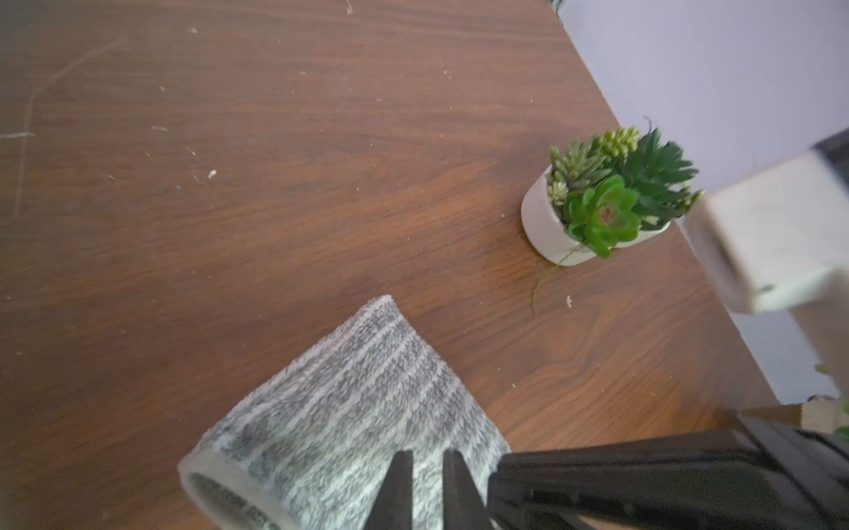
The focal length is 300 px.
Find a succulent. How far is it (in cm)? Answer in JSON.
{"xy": [602, 221], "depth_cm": 22.1}
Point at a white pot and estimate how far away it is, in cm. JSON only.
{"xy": [549, 238], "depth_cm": 25.9}
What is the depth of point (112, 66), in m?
0.193
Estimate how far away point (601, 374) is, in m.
0.265
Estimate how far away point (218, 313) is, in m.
0.169
